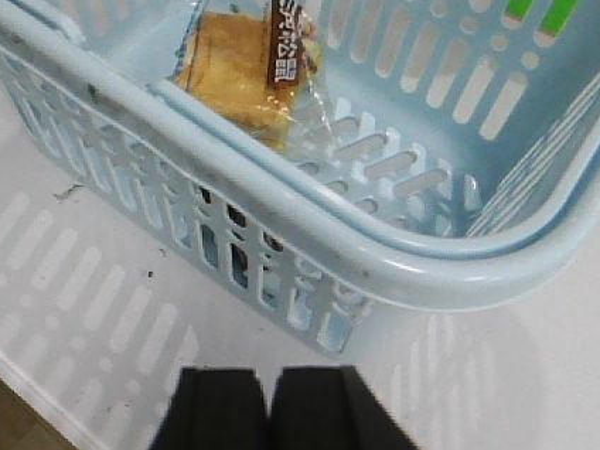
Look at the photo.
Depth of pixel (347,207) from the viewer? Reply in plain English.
Seen from the camera, pixel (347,207) lies at a depth of 21.1 centimeters.
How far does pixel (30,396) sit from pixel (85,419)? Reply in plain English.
The distance separating pixel (85,419) and pixel (30,396) is roughly 3.2 centimeters.
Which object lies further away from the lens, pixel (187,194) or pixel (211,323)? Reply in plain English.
Of pixel (187,194) and pixel (211,323), the one with the larger depth is pixel (211,323).
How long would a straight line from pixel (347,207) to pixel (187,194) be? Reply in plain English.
The straight-line distance between pixel (347,207) and pixel (187,194) is 11.8 centimeters.
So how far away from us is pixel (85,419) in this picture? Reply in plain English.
In this image, the depth of pixel (85,419) is roughly 35.4 centimeters.
